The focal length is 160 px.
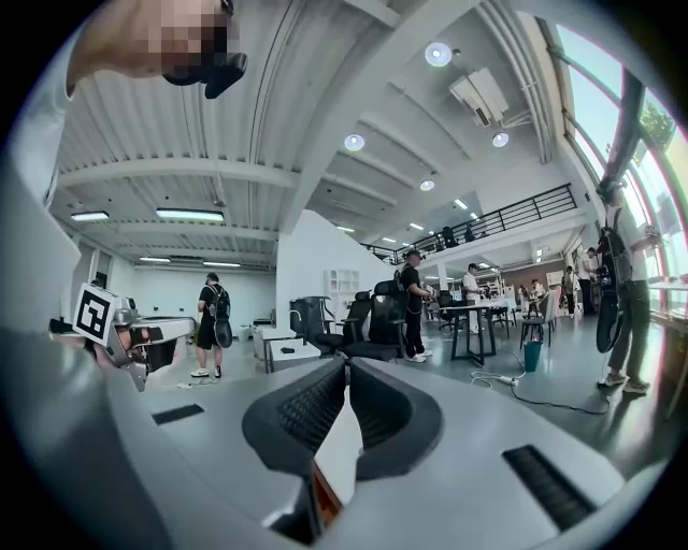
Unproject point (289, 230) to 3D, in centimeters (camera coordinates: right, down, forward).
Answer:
(-148.5, -115.4, 397.6)

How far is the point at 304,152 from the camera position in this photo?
2.081 meters

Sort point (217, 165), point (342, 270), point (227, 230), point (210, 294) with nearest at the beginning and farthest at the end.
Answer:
point (217, 165) < point (210, 294) < point (227, 230) < point (342, 270)

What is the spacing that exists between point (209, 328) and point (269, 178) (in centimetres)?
320.0

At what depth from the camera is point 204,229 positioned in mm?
3566

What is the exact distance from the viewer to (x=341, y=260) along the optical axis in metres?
6.134

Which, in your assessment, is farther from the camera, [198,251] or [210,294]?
[198,251]

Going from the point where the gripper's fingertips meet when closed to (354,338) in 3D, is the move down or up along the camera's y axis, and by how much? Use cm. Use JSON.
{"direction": "down", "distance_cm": 85.5}

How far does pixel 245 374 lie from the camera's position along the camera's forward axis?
10.236ft

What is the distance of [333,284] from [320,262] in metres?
0.884

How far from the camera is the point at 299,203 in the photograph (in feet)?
9.525

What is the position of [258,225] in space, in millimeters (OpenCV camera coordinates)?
(-2487, -1405, 4115)

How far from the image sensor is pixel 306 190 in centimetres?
255.5

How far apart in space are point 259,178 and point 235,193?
3.350 feet

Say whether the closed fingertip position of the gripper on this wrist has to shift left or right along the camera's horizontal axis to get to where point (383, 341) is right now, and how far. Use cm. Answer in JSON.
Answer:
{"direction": "right", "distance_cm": 52.5}

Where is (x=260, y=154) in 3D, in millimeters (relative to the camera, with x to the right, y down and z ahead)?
(-1334, -1867, 1981)

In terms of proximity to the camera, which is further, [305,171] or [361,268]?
[361,268]

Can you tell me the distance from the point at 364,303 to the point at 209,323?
130.18 inches

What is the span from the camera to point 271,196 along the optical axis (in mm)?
3030

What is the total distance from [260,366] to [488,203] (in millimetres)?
10601

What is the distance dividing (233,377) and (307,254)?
4.138 metres

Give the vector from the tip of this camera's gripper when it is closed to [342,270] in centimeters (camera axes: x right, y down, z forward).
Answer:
(-17.5, -23.5, 590.1)

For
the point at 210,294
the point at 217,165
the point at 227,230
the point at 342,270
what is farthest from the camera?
the point at 342,270

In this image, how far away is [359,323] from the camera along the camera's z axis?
2.386 metres

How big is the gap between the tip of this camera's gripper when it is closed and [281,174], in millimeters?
3048

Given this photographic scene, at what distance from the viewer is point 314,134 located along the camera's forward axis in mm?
1732
